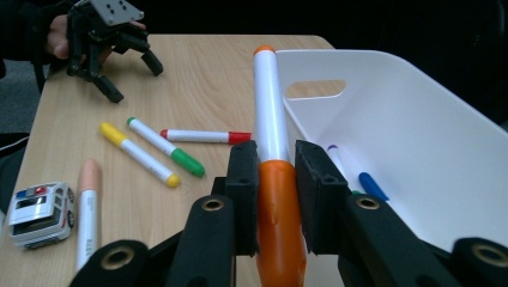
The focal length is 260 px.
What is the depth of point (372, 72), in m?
0.312
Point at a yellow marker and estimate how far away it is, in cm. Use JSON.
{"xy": [113, 134], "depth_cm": 32.0}
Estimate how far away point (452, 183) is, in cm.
26.1
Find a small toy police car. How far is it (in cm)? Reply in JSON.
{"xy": [41, 209], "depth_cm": 22.0}
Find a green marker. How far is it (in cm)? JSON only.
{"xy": [179, 156], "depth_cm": 31.4}
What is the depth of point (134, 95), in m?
0.403
